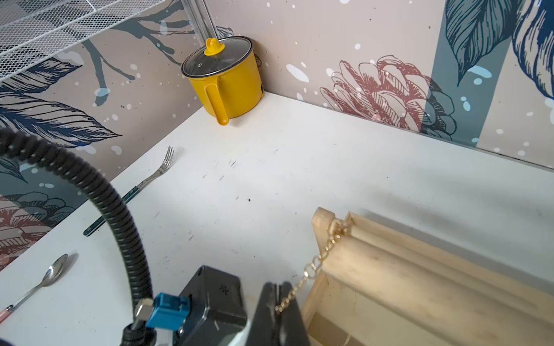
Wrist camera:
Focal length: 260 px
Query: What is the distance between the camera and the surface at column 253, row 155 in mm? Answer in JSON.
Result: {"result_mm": 517}
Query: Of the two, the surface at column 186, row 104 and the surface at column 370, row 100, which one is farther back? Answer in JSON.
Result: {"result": "surface at column 186, row 104"}
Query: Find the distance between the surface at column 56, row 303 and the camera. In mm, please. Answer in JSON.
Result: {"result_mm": 416}
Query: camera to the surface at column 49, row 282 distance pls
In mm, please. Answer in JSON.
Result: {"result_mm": 438}
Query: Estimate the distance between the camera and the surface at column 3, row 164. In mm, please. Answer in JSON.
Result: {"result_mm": 485}
